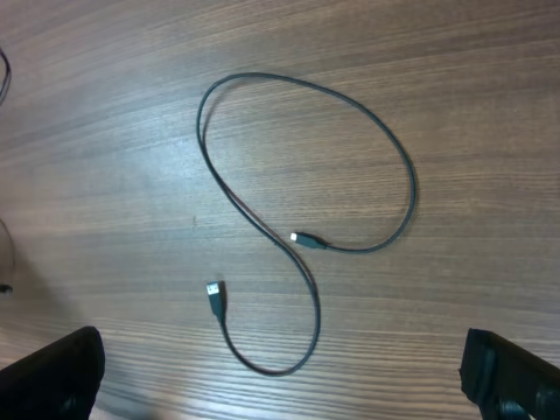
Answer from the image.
the point at (341, 208) depth from viewpoint: 15.5 inches
the point at (469, 173) observed depth: 13.7 inches
viewer distance to the point at (502, 51): 13.0 inches
d(the point at (341, 208), the point at (242, 169)): 4.8 inches
the point at (531, 306) camera depth: 13.3 inches
